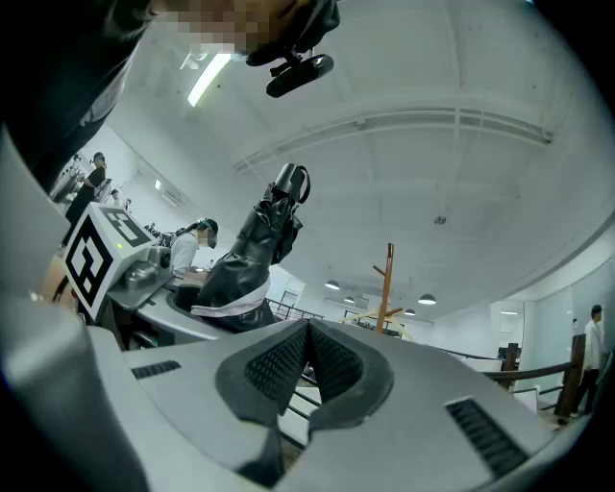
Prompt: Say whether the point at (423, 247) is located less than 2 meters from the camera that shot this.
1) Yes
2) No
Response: 2)

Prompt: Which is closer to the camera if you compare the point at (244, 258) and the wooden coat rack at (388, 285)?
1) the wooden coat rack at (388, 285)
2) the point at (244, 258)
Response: 2)

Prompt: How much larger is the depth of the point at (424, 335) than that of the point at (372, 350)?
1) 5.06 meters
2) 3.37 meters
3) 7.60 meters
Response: 1)

